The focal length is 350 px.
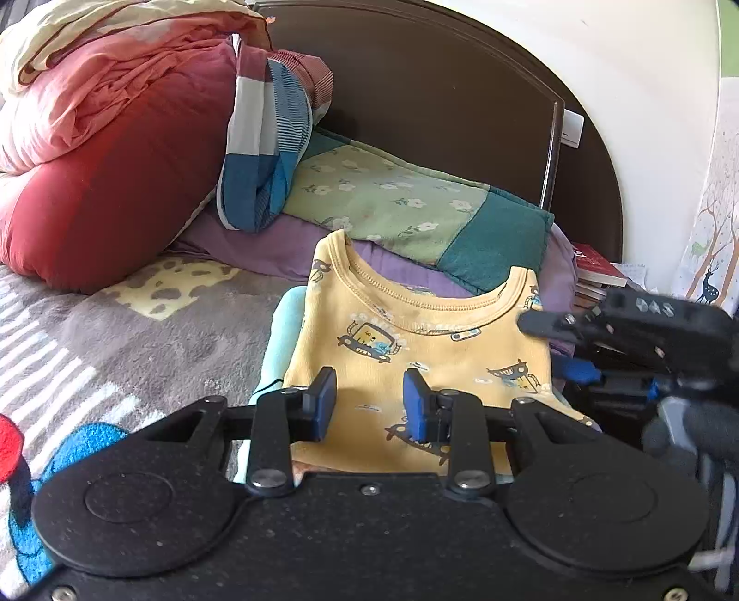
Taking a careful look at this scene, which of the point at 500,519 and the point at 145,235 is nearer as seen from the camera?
the point at 500,519

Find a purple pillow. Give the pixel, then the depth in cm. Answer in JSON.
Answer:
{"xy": [277, 250], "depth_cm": 37.1}

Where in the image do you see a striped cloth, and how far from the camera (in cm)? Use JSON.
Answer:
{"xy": [263, 139], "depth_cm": 35.4}

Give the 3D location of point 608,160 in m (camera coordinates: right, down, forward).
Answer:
(0.580, -0.336, 0.653)

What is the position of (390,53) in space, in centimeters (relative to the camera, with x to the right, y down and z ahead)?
(3.9, -50.9, 59.1)

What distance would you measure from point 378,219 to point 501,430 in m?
0.316

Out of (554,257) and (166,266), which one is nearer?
(166,266)

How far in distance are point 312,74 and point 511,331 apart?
463 mm

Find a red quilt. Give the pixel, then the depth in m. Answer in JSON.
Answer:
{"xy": [115, 185], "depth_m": 0.258}

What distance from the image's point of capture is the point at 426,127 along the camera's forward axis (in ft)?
2.068

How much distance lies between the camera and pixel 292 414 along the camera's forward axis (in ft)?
0.320

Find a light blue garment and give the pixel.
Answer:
[287,333]

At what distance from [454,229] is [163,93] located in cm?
36.8

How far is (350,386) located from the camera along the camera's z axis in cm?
15.6

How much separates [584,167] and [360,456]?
0.836 meters

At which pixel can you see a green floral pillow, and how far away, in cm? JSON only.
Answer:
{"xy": [393, 204], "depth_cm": 39.1}

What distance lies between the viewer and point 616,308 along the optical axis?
15.6 cm

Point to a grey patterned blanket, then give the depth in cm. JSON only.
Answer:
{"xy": [138, 342], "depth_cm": 21.0}

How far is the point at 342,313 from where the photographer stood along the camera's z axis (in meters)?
0.194

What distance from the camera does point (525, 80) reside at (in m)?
0.553

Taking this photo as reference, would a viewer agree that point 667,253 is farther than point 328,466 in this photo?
Yes

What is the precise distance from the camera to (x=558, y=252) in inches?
17.90

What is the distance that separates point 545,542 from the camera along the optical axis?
0.039m
